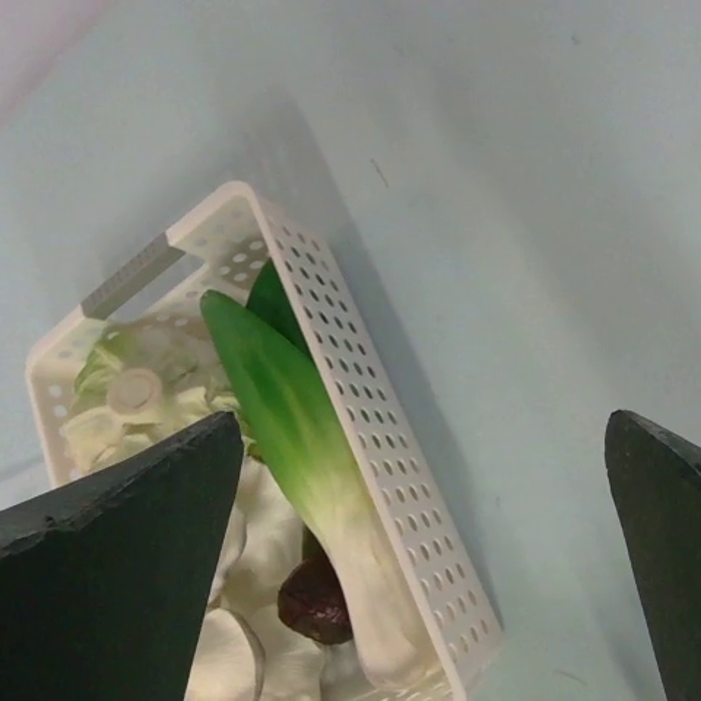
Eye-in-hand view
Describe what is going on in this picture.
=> A white perforated basket sits on a pale blue-grey surface, holding a long green and white leek-like vegetable, a dark reddish-brown item and several pale items. Two dark gripper fingers reach in from the left and right edges, and the left one covers part of the basket.
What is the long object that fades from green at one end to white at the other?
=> It looks like a leek, possibly a toy one.
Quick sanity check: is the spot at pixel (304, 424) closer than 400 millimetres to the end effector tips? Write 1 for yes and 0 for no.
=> 1
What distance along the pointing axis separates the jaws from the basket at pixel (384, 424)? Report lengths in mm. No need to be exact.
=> 102 millimetres
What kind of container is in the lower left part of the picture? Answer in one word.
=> Basket
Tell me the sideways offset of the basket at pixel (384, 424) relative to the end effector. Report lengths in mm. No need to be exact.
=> left: 21 millimetres
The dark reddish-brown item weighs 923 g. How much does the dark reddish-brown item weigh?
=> The dark reddish-brown item weighs 923 g.
